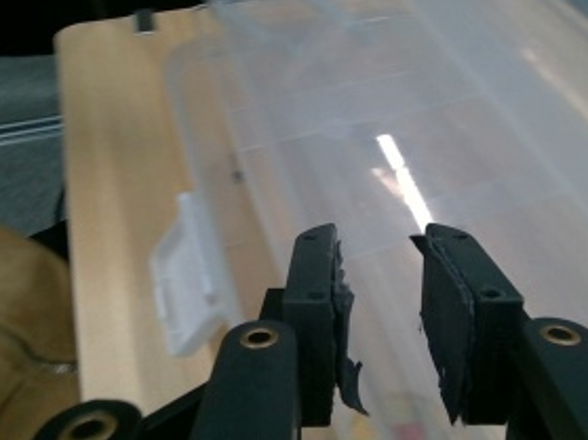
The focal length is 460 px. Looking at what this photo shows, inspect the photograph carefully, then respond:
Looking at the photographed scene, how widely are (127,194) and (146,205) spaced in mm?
19

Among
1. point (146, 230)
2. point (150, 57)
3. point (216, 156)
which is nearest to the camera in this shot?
point (146, 230)

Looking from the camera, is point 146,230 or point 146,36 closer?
point 146,230

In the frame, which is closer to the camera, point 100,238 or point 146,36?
point 100,238

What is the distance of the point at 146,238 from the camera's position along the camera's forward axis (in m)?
0.345

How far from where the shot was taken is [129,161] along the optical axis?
0.395m

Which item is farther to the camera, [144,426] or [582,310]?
[582,310]

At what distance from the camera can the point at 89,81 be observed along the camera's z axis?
462 mm

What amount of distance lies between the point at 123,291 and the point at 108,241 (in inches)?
1.83

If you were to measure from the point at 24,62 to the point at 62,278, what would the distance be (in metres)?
1.425

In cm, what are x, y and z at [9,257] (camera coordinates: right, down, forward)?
(-19.1, 2.6, 32.9)

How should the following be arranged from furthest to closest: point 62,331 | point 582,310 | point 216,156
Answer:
point 216,156, point 62,331, point 582,310

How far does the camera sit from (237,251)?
0.333 metres

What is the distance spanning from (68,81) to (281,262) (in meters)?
0.295

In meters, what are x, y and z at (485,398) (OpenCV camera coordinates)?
(0.032, 0.030, 0.073)

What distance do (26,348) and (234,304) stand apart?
0.167 meters

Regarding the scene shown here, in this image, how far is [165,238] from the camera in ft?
0.861

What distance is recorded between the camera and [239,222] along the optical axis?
1.144 ft

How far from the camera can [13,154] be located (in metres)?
1.263

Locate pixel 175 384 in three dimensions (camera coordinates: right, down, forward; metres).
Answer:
(-0.069, 0.098, 0.278)

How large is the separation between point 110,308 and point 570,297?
30.9cm

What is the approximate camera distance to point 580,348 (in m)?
0.060

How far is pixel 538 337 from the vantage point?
0.063 m
